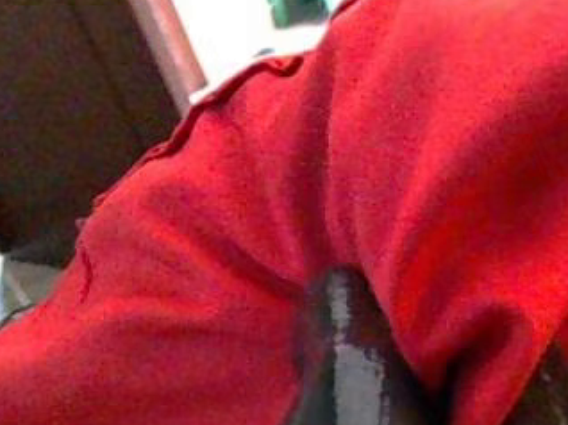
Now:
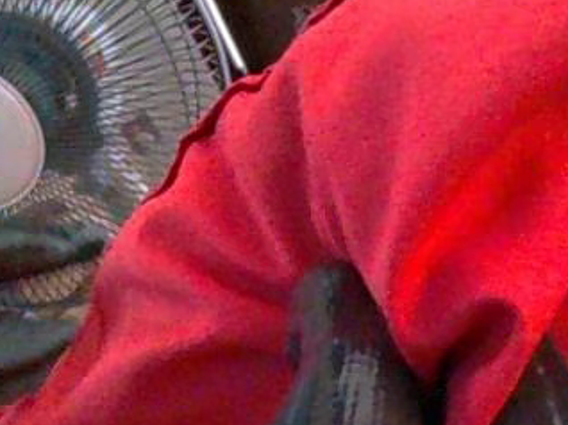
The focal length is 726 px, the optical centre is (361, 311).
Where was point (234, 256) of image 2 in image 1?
moved
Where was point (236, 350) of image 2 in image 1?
moved
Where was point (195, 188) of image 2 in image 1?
moved
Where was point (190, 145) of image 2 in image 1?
on the gripper
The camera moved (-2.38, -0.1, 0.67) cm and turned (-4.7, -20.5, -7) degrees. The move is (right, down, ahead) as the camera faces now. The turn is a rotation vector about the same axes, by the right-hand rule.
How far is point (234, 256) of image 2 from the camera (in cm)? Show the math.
Match in image 1: it moved, so can't triangulate
Estimated depth ≈ 11.2 cm
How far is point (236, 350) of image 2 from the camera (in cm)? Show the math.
Match in image 1: it moved, so can't triangulate
Estimated depth ≈ 11.6 cm
